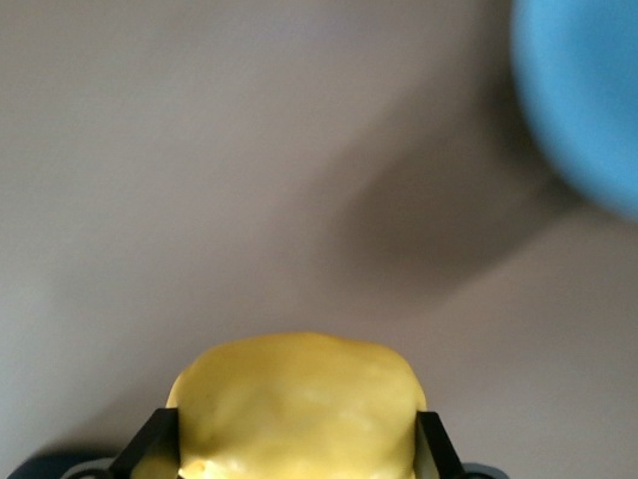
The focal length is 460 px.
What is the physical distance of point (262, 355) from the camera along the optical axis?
0.149 meters

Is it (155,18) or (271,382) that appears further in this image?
(155,18)

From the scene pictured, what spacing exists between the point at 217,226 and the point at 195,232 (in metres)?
0.014

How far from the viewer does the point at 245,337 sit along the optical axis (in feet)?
0.975

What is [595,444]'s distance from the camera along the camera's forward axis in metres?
0.304

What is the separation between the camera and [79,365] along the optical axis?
0.323 meters

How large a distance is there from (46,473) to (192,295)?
20.4cm

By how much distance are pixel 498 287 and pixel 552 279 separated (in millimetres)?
30

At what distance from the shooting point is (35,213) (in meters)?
0.276

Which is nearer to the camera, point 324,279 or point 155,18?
point 155,18

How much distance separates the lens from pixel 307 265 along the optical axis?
270mm

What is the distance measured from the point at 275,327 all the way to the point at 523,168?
0.558 ft

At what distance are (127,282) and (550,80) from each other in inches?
10.06

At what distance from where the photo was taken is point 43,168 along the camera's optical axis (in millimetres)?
263

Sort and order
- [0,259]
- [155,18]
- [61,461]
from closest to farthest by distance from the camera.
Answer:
[155,18] → [0,259] → [61,461]

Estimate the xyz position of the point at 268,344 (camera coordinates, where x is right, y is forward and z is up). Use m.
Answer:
(-0.017, 0.153, -0.035)

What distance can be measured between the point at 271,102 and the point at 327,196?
2.22 inches

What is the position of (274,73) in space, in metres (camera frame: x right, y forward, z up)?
(-0.021, 0.228, 0.080)

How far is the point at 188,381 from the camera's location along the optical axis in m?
0.151

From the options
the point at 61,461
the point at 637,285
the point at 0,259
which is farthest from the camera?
the point at 61,461

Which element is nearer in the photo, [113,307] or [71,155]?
[71,155]

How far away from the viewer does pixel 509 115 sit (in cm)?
22.3

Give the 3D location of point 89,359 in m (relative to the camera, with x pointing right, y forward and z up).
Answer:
(-0.159, 0.320, -0.083)
